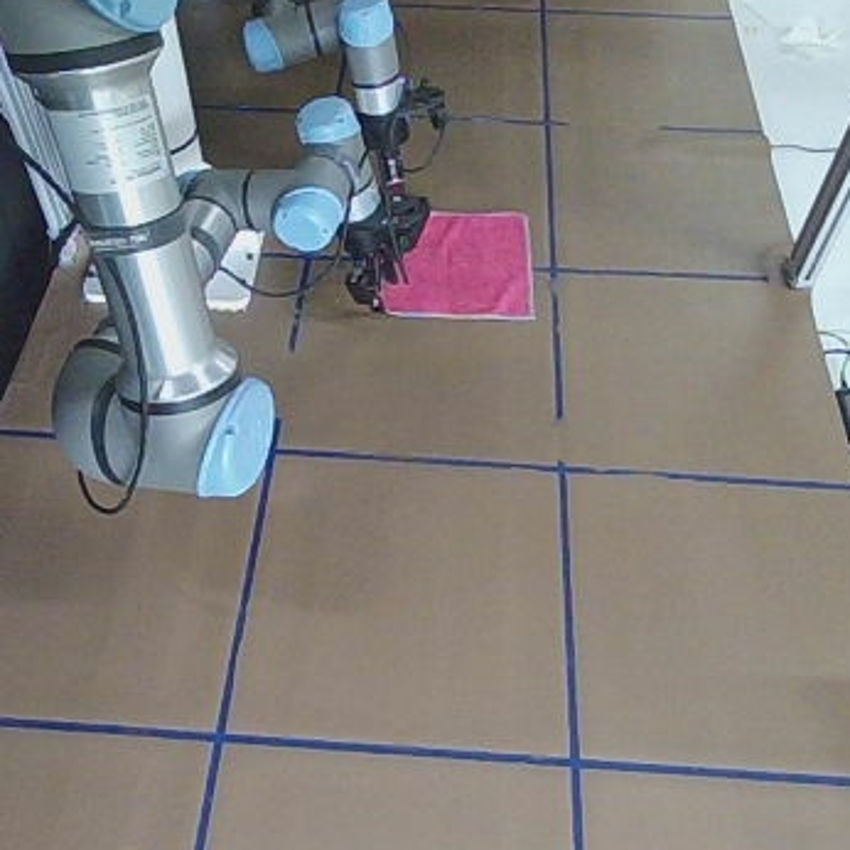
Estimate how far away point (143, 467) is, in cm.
85.5
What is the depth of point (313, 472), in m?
1.230
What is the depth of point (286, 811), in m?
0.976
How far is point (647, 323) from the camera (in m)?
1.393
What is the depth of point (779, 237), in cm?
149.8
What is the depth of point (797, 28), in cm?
204.6
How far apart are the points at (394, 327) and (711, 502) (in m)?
0.532
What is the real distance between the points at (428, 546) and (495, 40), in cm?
122.9
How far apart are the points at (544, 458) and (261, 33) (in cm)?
77.1
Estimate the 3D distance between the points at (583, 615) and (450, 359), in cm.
44.7
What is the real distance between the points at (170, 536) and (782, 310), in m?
0.987
